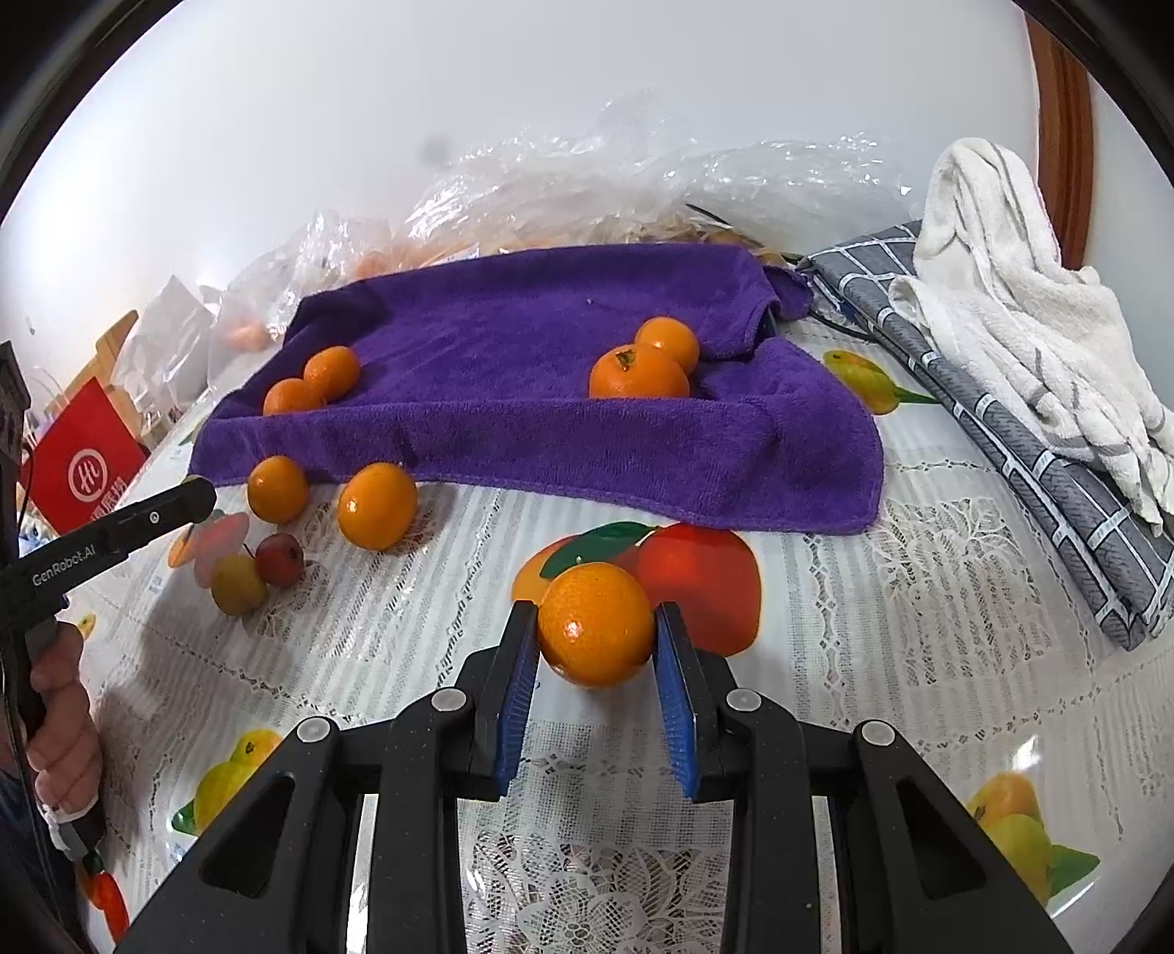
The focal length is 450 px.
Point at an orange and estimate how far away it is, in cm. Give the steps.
Location: (596, 630)
Edge pixels: (538, 625), (654, 625)
Span in the image = 654 − 538 = 116 px
Physical span ≈ 2.7 cm
Depth = focal length × physical span ÷ span in the image = 450 × 2.7 ÷ 116 = 10.5 cm
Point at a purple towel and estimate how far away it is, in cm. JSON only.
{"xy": [478, 356], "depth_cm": 26.2}
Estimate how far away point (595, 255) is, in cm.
29.8
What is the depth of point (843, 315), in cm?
26.6
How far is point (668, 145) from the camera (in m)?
0.274
